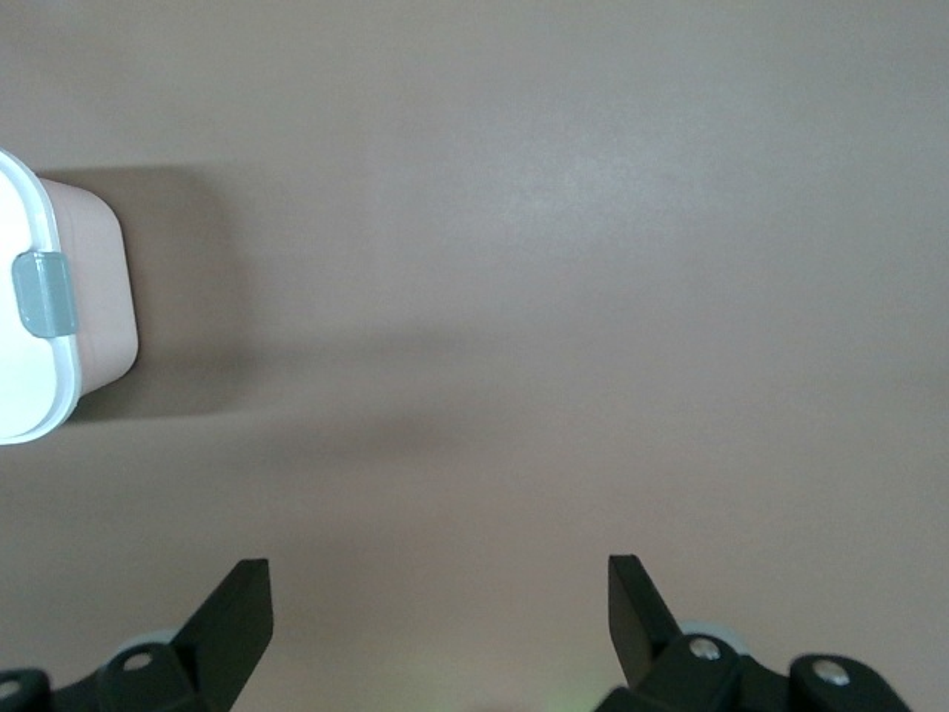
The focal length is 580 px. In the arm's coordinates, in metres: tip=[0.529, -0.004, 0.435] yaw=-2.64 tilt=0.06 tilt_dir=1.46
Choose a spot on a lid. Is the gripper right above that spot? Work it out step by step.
Lid: at (40, 377)
Where the gripper would land: (478, 345)
Error right in the picture ≈ -0.340 m
Error up in the picture ≈ 0.000 m
Picture right, in the arm's axes = (cos(yaw), sin(yaw)) = (cos(-2.64), sin(-2.64)) = (-0.877, -0.481)
Picture up, in the arm's axes = (-sin(yaw), cos(yaw)) = (0.481, -0.877)
Move = error right × picture right + error up × picture up = -0.340 × (-0.877, -0.481) + 0.000 × (0.481, -0.877) = (0.298, 0.164) m
New position = tip + move = (0.529, -0.004) + (0.298, 0.164) = (0.827, 0.160) m
Length of the move = √(0.298² + 0.164²) = 0.340 m
Lined up (within 0.02 m)? 0.340 ≥ 0.02, so no
